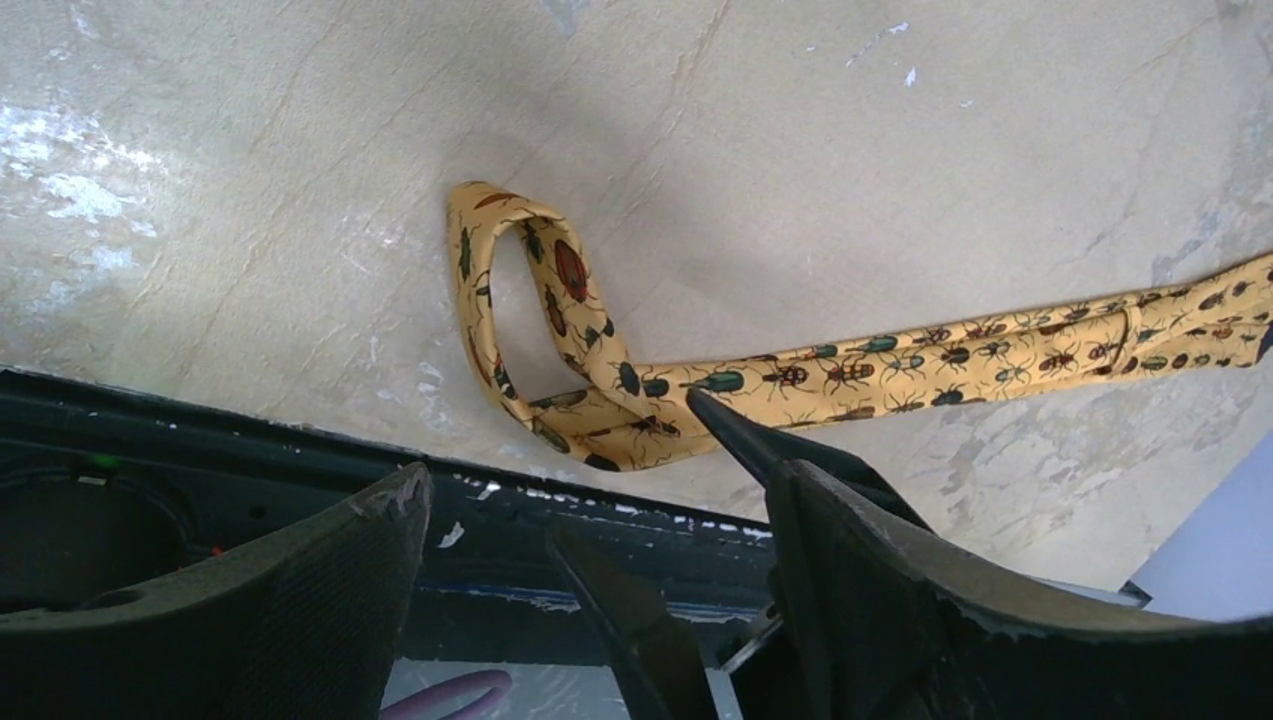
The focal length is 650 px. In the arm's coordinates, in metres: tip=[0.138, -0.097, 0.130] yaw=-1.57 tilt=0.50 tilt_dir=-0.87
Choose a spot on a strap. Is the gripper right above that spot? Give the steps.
Strap: pixel (961, 353)
Going straight down, the gripper lands at: (500, 282)
Error right in the picture: about 0.248 m
Error up in the picture: about -0.075 m
Picture right, in the arm's axes = (cos(yaw), sin(yaw)) = (cos(-1.57), sin(-1.57)) = (0.001, -1.000)
Picture up, in the arm's axes = (-sin(yaw), cos(yaw)) = (1.000, 0.001)
Move = error right * picture right + error up * picture up = 0.248 * (0.001, -1.000) + (-0.075) * (1.000, 0.001) = (-0.075, -0.248) m
Goal = tip + move = (0.138, -0.097) + (-0.075, -0.248) = (0.063, -0.345) m
Length of the move = sqrt((-0.075)^2 + (-0.248)^2) = 0.259 m
Lined up (within 0.02 m)? 0.259 >= 0.02, so no
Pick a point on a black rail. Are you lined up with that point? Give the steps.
Black rail: pixel (227, 435)
Going straight down, the gripper lands at: (500, 282)
Error right in the picture: about -0.104 m
Error up in the picture: about -0.044 m
Picture right, in the arm's axes = (cos(yaw), sin(yaw)) = (cos(-1.57), sin(-1.57)) = (0.001, -1.000)
Picture up, in the arm's axes = (-sin(yaw), cos(yaw)) = (1.000, 0.001)
Move = error right * picture right + error up * picture up = -0.104 * (0.001, -1.000) + (-0.044) * (1.000, 0.001) = (-0.044, 0.104) m
Goal = tip + move = (0.138, -0.097) + (-0.044, 0.104) = (0.094, 0.007) m
Length of the move = sqrt((-0.044)^2 + 0.104^2) = 0.113 m
Lined up (within 0.02 m)? 0.113 >= 0.02, so no
